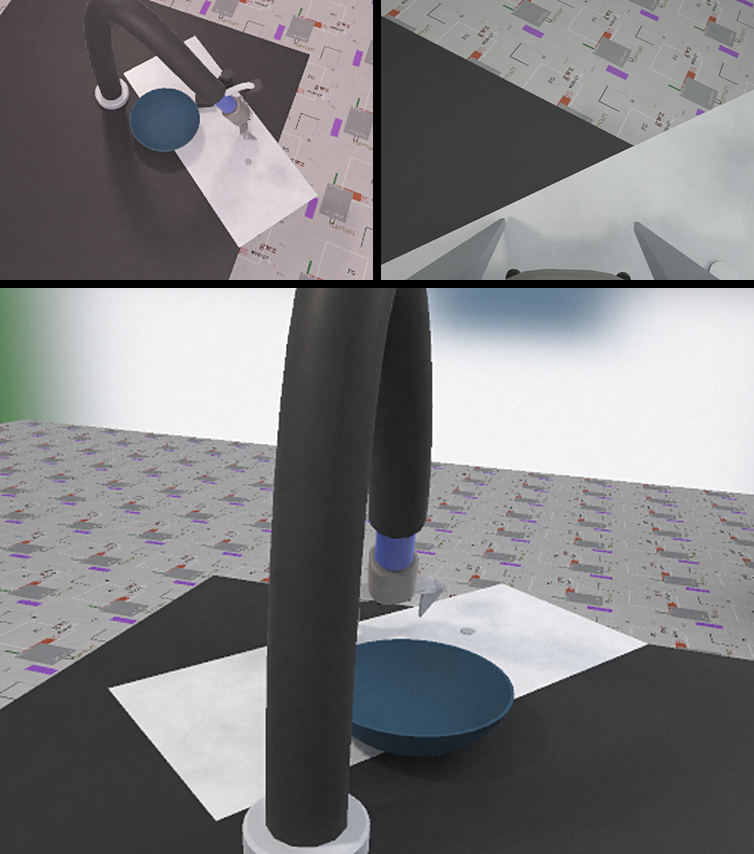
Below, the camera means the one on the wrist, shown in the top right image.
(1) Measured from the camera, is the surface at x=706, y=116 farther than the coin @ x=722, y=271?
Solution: Yes.
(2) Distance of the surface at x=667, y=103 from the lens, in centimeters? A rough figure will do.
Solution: ~101 cm.
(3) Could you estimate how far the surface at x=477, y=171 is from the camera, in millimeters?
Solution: ~170 mm.
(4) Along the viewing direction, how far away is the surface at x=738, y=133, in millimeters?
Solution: ~204 mm.
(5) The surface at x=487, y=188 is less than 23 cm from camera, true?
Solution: Yes.
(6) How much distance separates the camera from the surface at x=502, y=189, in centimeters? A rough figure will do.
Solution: ~17 cm.
